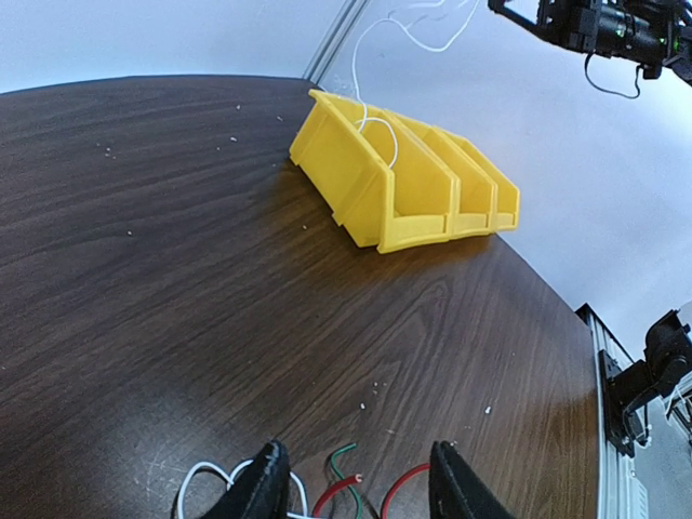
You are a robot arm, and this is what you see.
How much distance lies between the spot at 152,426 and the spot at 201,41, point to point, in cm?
About 49.2 cm.
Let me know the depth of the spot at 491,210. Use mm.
About 461 mm.
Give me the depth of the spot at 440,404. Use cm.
About 25.6 cm.
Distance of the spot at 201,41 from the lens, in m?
About 0.411 m.
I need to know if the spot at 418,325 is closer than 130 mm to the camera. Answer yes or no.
No.
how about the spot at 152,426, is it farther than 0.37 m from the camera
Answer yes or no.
No.
